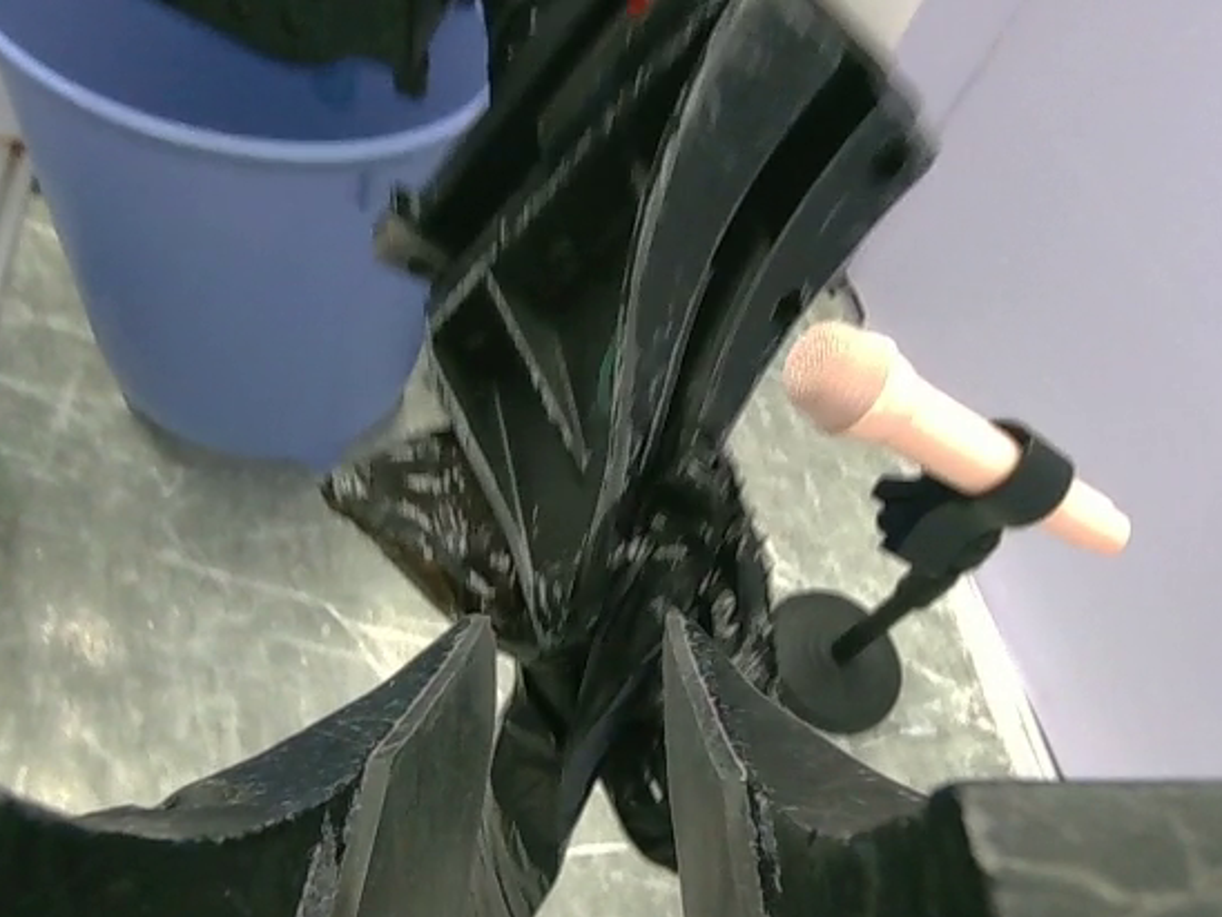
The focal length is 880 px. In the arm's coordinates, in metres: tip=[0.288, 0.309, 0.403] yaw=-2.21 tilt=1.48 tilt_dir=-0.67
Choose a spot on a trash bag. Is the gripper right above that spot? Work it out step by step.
Trash bag: pixel (676, 166)
Where the gripper would land: (524, 721)
Gap right in the picture ≈ 0.002 m
Gap up in the picture ≈ 0.066 m
Picture right, in the arm's axes = (cos(yaw), sin(yaw)) = (cos(-2.21), sin(-2.21)) = (-0.597, -0.803)
Picture up, in the arm's axes = (-sin(yaw), cos(yaw)) = (0.803, -0.597)
Move = gap right × picture right + gap up × picture up = 0.002 × (-0.597, -0.803) + 0.066 × (0.803, -0.597) = (0.052, -0.041) m
Goal = tip + move = (0.288, 0.309) + (0.052, -0.041) = (0.340, 0.268) m
Distance to move = √(0.052² + (-0.041)²) = 0.066 m
Lined up (within 0.02 m)? 0.066 ≥ 0.02, so no
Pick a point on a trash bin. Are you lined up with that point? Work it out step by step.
Trash bin: pixel (217, 177)
Where the gripper would land: (524, 721)
Gap right in the picture ≈ -0.127 m
Gap up in the picture ≈ 0.260 m
Picture right, in the arm's axes = (cos(yaw), sin(yaw)) = (cos(-2.21), sin(-2.21)) = (-0.597, -0.803)
Picture up, in the arm's axes = (-sin(yaw), cos(yaw)) = (0.803, -0.597)
Move = gap right × picture right + gap up × picture up = -0.127 × (-0.597, -0.803) + 0.260 × (0.803, -0.597) = (0.285, -0.053) m
Goal = tip + move = (0.288, 0.309) + (0.285, -0.053) = (0.573, 0.256) m
Distance to move = √(0.285² + (-0.053)²) = 0.290 m
Lined up (within 0.02 m)? 0.290 ≥ 0.02, so no
